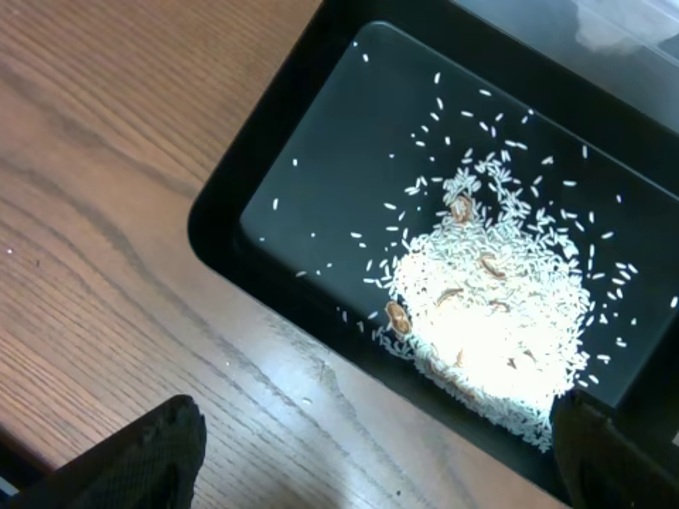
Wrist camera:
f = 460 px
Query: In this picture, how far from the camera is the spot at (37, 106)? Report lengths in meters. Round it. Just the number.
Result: 0.32
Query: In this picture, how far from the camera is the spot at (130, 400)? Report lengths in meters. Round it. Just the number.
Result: 0.30
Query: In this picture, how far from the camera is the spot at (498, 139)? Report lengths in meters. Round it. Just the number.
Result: 0.27
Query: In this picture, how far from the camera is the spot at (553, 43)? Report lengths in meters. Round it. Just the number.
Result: 0.23
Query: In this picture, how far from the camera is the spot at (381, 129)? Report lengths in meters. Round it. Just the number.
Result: 0.28
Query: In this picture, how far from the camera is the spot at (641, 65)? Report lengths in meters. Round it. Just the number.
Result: 0.20
